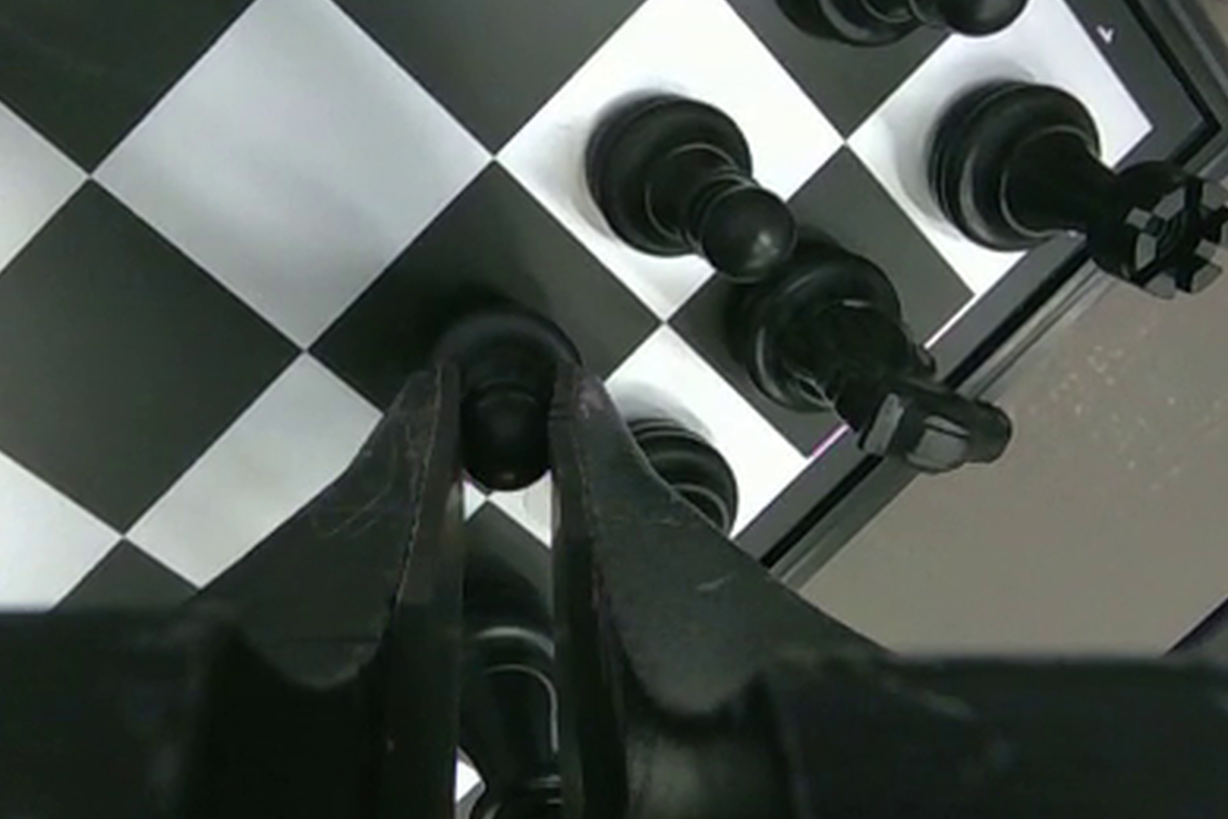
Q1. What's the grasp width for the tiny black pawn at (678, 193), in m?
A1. 0.019m, roughly.

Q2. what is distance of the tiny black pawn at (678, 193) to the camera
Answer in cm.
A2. 15.2cm, roughly.

